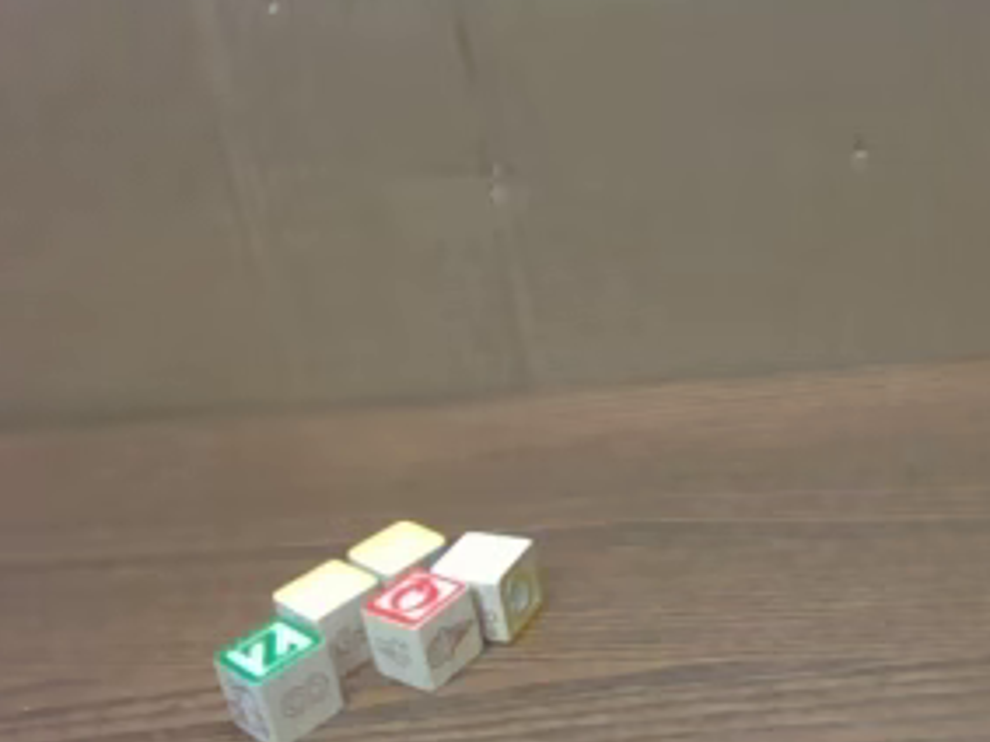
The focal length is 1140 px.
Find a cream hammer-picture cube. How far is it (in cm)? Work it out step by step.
Location: (278, 666)
Edges: (233, 710), (330, 654)
Span in the image = sqrt((330 - 233)^2 + (710 - 654)^2) = 112 px
Actual span ≈ 3.8 cm
Depth = focal length * actual span / span in the image = 1140 * 3.8 / 112 = 38.7 cm
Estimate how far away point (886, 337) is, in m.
0.608
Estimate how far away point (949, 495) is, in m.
0.492
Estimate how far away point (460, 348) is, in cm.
64.6
